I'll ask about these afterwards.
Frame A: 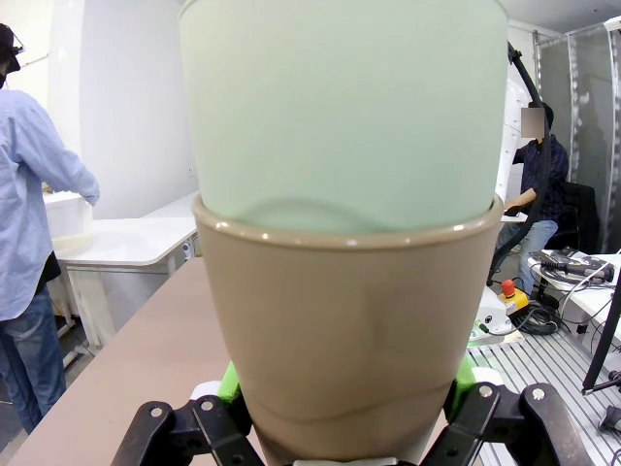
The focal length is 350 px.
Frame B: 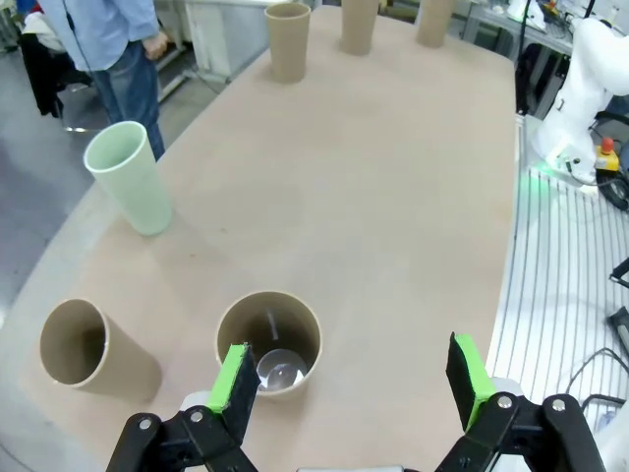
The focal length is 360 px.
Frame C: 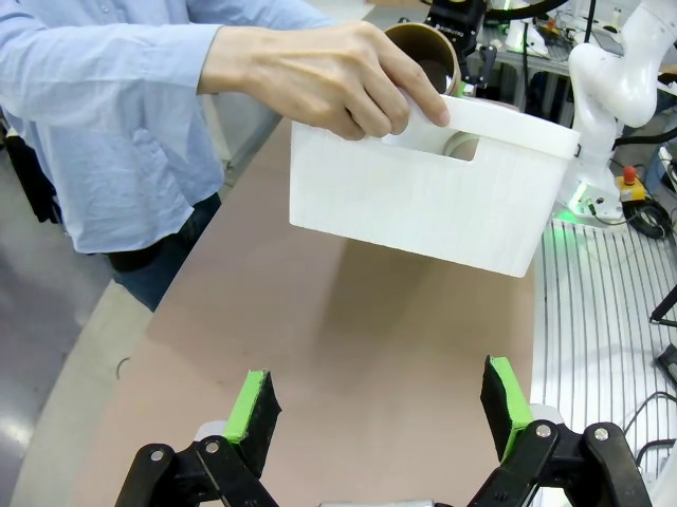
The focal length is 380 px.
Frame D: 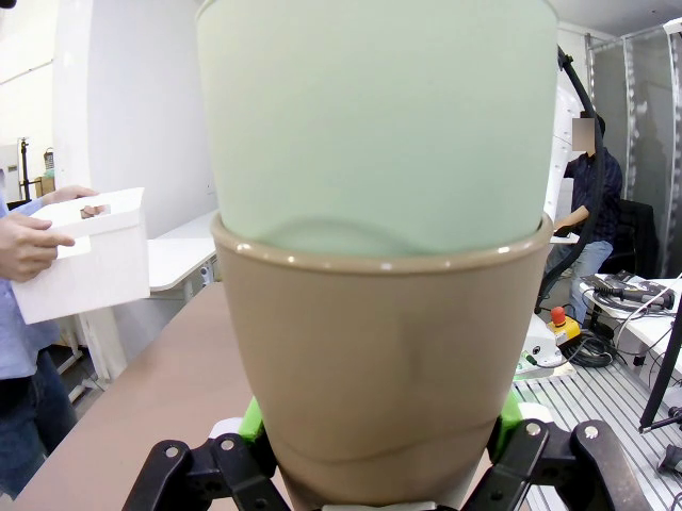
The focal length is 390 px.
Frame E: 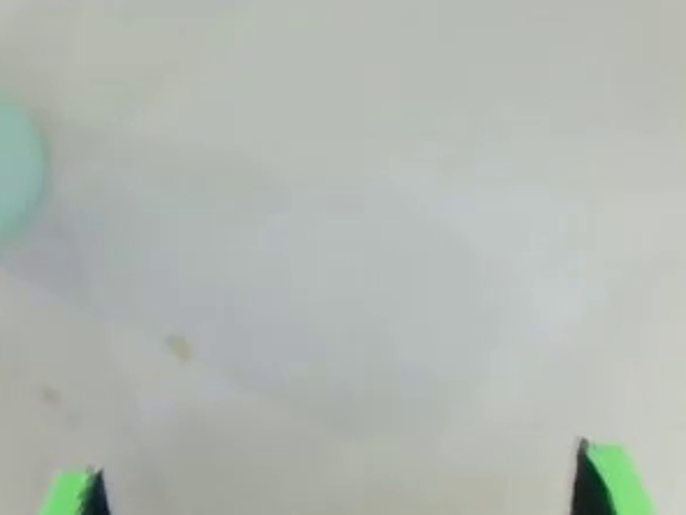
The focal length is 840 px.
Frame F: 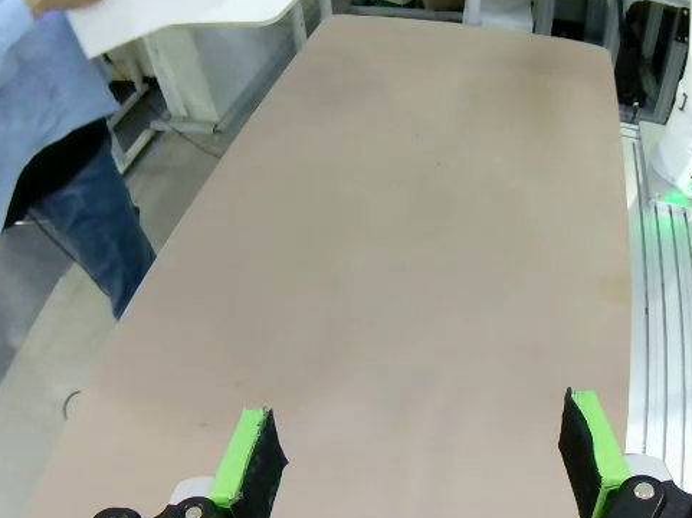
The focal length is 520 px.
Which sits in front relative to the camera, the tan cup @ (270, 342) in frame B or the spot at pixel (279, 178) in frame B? The tan cup @ (270, 342) in frame B
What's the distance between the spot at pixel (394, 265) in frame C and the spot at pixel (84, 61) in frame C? Approx. 515 mm
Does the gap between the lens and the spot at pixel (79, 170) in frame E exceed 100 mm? Yes
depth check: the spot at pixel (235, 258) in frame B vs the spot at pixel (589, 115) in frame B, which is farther The spot at pixel (589, 115) in frame B
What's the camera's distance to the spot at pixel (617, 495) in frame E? Approx. 115 mm
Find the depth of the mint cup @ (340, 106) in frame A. Approx. 57 mm
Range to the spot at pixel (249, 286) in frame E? Approx. 329 mm
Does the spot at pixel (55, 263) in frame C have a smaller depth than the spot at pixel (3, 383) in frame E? No
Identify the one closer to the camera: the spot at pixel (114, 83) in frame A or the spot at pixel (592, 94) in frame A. The spot at pixel (114, 83) in frame A
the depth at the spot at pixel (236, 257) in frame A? Approx. 71 mm
